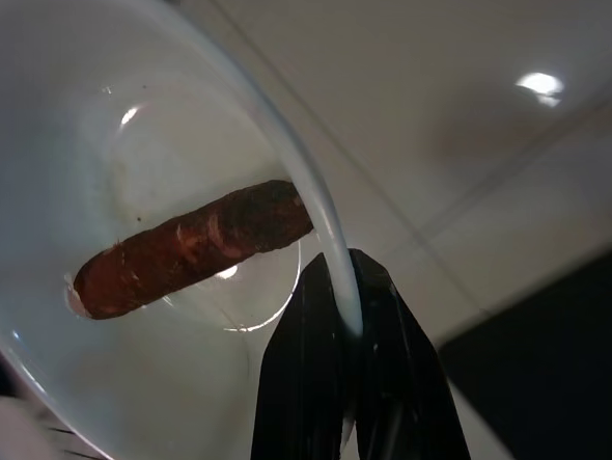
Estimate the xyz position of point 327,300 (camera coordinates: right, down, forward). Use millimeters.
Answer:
(4, 13, 76)

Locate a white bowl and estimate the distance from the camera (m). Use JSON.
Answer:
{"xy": [136, 131], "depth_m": 0.136}

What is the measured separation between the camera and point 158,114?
5.05 inches

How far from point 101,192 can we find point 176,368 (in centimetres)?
7.3

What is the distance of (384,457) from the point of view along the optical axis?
6.8cm

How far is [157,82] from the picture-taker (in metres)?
0.120

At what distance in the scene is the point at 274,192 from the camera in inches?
4.14

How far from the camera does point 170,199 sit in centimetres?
14.0

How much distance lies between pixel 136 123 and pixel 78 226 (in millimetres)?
54

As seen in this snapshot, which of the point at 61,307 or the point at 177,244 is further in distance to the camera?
the point at 61,307

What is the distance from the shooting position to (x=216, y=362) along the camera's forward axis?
15.5 cm

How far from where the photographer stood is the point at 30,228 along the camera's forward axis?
0.513 feet

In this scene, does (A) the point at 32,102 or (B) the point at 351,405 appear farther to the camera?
(A) the point at 32,102

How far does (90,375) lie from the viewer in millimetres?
159

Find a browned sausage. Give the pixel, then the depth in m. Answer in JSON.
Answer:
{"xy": [189, 248], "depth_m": 0.120}

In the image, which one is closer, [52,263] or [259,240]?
[259,240]

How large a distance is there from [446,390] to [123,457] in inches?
5.00

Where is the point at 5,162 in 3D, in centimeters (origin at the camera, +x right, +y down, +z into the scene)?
(-10.3, -2.3, 14.3)
